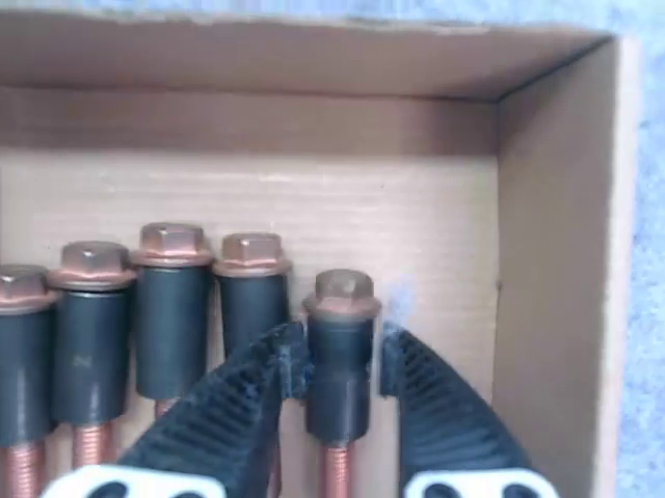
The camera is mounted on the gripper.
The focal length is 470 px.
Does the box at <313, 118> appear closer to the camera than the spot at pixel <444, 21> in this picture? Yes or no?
no
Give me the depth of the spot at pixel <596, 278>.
roughly 9.5 cm
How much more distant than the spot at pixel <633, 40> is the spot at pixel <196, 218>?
roughly 4.5 cm
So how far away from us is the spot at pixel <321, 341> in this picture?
roughly 11.4 cm
